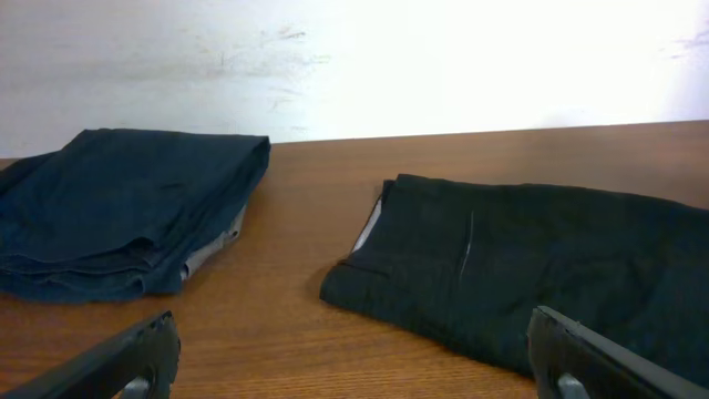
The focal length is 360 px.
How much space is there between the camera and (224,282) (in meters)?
0.341

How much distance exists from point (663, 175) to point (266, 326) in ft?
1.797

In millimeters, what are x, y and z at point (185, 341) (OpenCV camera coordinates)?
(-136, 113, 285)

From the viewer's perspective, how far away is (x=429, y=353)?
27.1 cm

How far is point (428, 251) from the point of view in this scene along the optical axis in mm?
370

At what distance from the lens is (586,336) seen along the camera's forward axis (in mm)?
74

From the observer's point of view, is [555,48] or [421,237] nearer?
[421,237]

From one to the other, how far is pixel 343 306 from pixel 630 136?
0.585 meters

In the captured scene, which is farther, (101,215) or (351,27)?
(351,27)

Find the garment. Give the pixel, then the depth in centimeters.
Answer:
(412,280), 33.4 centimeters

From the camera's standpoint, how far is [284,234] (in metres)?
0.401

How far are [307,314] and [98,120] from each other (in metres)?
0.520

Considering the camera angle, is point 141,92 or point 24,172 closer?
point 24,172

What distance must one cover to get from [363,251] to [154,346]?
292mm

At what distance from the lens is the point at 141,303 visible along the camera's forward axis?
0.320 meters

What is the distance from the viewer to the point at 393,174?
50.9 cm

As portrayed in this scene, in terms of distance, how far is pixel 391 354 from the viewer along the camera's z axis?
27.1 cm

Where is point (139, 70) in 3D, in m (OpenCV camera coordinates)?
(-0.330, -0.197, 0.541)
